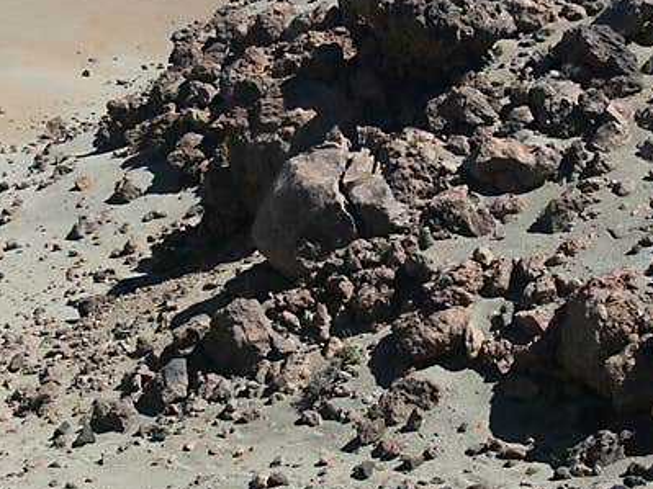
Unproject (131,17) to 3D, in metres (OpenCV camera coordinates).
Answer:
(-5.19, -6.05, 30.87)

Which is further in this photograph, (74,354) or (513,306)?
(74,354)

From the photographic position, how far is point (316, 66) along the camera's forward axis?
1483cm

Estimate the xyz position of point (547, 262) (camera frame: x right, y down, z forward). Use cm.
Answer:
(208, 17, 1095)

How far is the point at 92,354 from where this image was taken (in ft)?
41.3

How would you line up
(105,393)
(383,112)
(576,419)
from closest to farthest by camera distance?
(576,419), (105,393), (383,112)

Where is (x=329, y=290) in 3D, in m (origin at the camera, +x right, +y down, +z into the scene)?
(0.03, 0.46, 11.62)

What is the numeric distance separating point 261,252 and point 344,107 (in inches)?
98.9

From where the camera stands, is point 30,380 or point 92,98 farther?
point 92,98

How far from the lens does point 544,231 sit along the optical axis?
11.5 metres

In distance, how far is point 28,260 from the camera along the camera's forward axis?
15.7 m

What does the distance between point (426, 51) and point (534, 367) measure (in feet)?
17.2

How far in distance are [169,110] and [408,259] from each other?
8108 millimetres

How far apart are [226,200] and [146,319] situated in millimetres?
1975

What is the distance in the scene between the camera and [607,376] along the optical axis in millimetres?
9121

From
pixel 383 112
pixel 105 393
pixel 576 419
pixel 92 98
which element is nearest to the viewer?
pixel 576 419

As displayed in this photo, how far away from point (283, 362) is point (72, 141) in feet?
34.2

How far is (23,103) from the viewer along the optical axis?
23.4m

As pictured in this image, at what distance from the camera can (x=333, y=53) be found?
14882mm

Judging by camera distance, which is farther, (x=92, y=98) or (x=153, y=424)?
(x=92, y=98)

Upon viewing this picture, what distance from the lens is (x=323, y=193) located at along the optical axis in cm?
1198

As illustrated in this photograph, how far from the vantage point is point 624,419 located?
907 cm

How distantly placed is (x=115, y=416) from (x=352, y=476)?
109 inches
